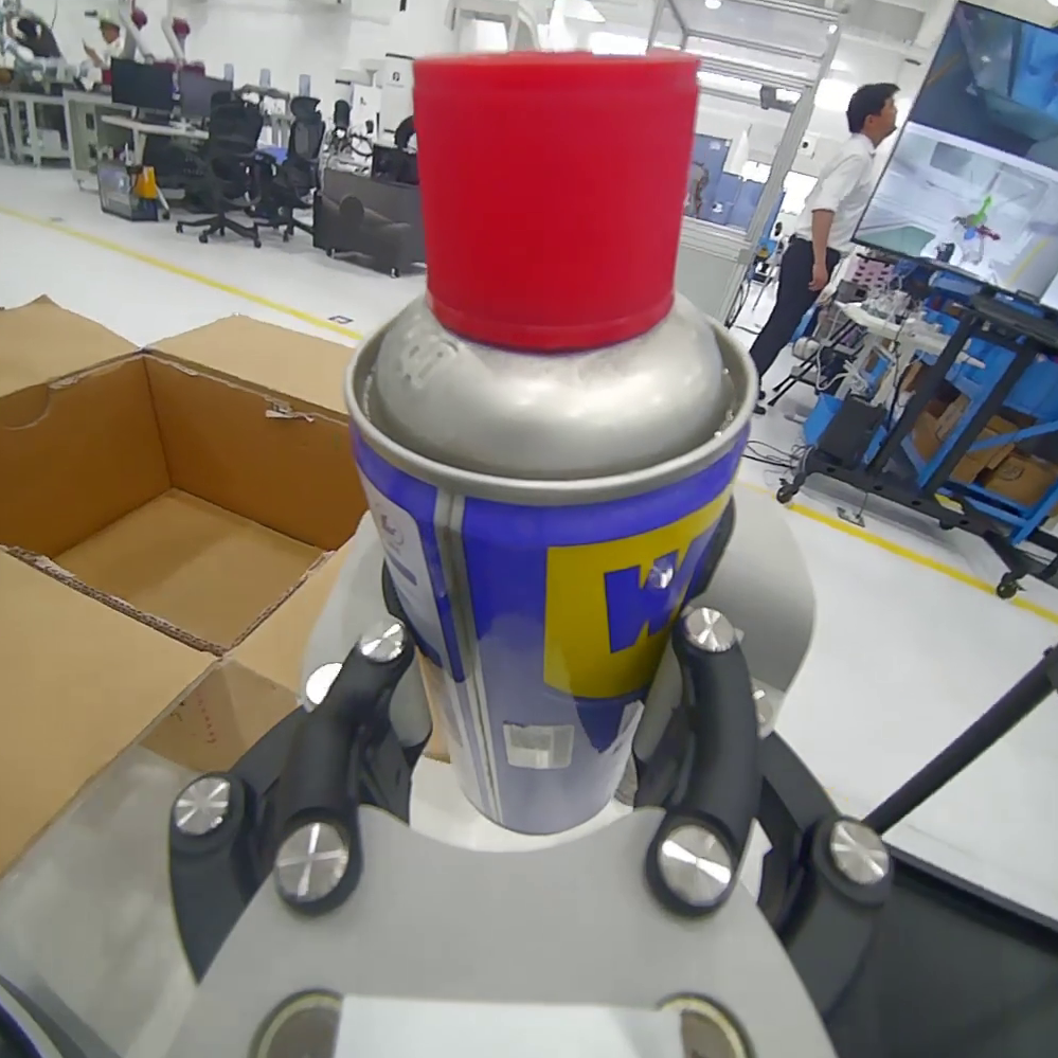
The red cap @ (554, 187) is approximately 33 mm in width.
